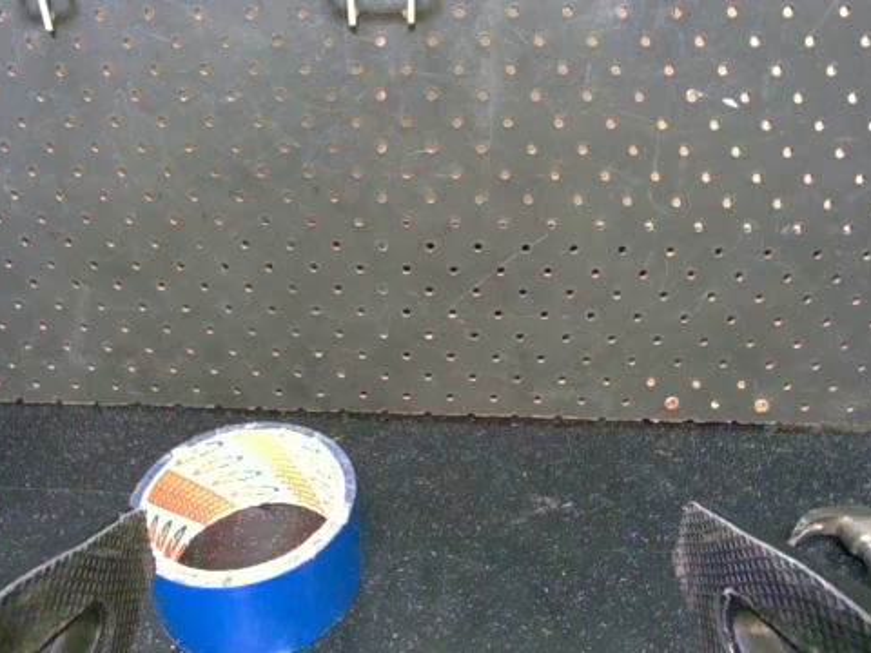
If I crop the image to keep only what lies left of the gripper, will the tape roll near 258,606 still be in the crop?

yes

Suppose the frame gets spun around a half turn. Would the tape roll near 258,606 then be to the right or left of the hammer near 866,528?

right

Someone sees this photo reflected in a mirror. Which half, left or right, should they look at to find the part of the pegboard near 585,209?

left

